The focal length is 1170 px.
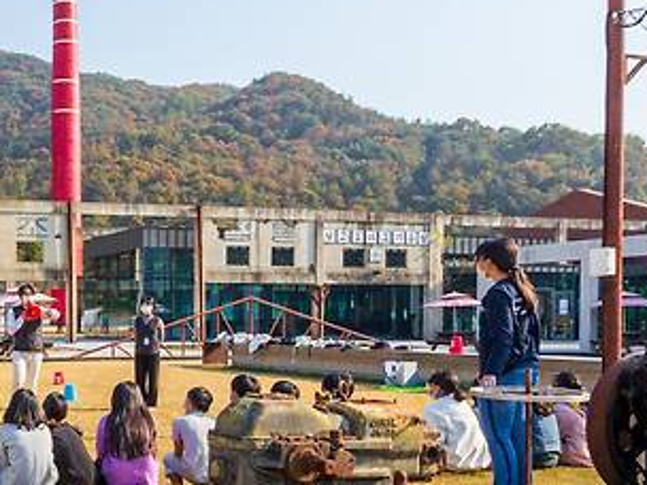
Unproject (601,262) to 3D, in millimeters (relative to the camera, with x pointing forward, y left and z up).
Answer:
(14124, -3220, -230)

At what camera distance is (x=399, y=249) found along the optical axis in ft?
175

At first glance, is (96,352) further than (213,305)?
No

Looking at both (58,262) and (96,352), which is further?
(58,262)

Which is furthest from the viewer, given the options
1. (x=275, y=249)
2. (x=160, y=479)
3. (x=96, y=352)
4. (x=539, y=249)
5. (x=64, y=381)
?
(x=275, y=249)

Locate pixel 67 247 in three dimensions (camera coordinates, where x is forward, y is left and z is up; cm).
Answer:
(4657, 1039, -23)

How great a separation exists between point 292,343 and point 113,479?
21733 millimetres

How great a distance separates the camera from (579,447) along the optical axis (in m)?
11.1

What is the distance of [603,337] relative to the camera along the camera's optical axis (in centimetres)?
1467

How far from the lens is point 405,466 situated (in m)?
7.23

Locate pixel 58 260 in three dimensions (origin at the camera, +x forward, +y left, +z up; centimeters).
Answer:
(4841, 1117, -78)

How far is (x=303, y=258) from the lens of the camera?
5160cm

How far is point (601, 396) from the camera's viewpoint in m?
8.78

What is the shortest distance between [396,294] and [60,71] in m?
18.7

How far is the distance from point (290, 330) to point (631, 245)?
1592 centimetres

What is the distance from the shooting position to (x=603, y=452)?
28.6ft

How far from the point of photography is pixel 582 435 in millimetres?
11139

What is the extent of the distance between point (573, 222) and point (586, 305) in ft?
57.8

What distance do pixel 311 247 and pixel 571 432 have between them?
133 feet

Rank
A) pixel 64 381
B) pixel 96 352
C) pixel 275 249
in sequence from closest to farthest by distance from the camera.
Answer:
pixel 64 381 → pixel 96 352 → pixel 275 249

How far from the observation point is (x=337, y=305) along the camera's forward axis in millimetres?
53125

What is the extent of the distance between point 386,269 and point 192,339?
38.0ft
